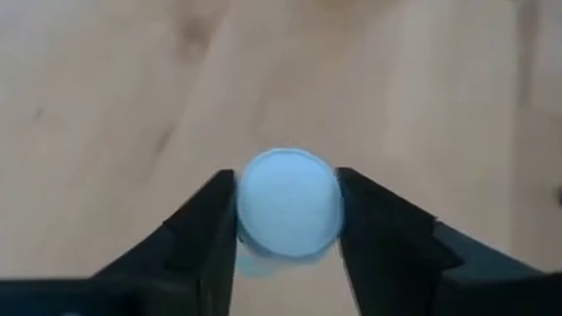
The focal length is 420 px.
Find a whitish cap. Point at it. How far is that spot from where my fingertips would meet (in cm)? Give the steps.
Where the fingertips would meet: pixel (291, 187), depth: about 10.9 cm
Whitish cap: pixel (287, 201), depth: about 10.0 cm
Ahead = object depth - fingertip depth = 10.0 - 10.9 = -0.9 cm
Right of the fingertips: about -0.2 cm
Down from the fingertips: about 0.2 cm
Straight-line distance = sqrt(ahead^2 + right^2 + down^2) = sqrt((-0.9)^2 + (-0.2)^2 + 0.2^2) = 0.9 cm
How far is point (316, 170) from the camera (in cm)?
10.4
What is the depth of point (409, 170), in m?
0.29
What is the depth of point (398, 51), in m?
0.34
